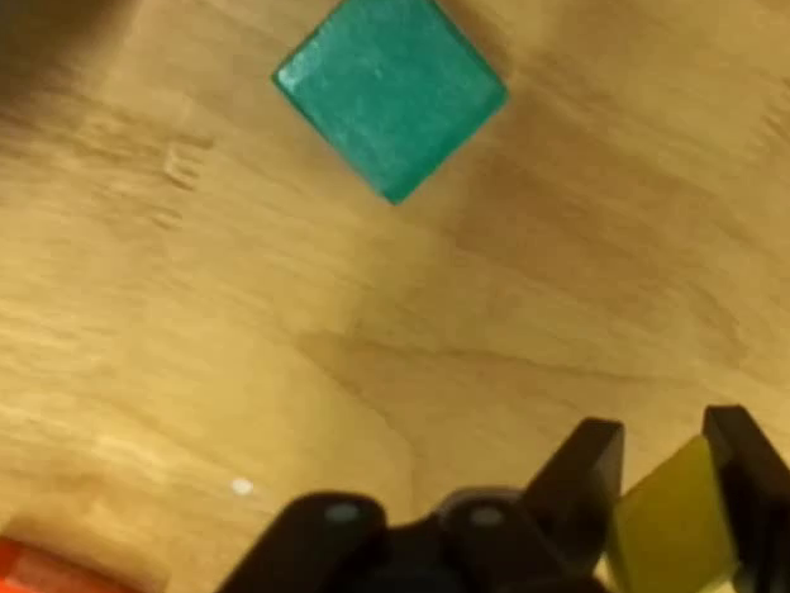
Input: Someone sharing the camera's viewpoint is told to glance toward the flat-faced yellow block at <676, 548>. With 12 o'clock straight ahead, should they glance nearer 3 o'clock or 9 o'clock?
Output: 3 o'clock.
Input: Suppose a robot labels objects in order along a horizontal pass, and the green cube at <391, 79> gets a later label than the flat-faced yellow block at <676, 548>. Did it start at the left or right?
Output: Right.
